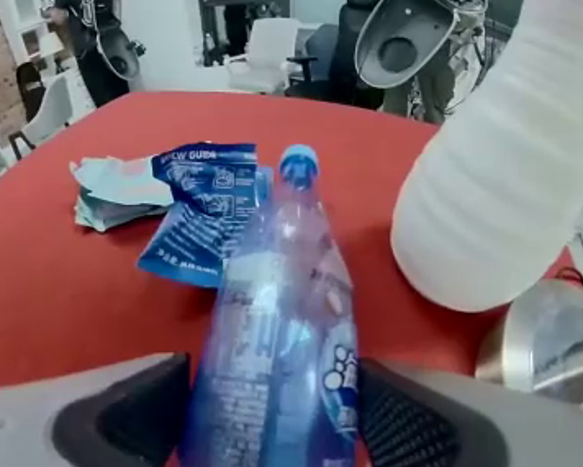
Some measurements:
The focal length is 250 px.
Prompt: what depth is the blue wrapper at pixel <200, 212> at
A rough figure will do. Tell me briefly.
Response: The estimated depth of the blue wrapper at pixel <200, 212> from the camera is 15 centimeters.

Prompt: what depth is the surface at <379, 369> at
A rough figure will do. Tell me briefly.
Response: The estimated depth of the surface at <379, 369> from the camera is 8 centimeters.

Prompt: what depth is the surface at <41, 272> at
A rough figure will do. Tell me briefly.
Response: The estimated depth of the surface at <41, 272> from the camera is 16 centimeters.

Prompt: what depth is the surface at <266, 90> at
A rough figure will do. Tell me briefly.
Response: The estimated depth of the surface at <266, 90> from the camera is 187 centimeters.

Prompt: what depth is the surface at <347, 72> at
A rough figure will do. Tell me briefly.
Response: The estimated depth of the surface at <347, 72> from the camera is 161 centimeters.

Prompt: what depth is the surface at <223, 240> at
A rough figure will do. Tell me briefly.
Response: The estimated depth of the surface at <223, 240> from the camera is 15 centimeters.

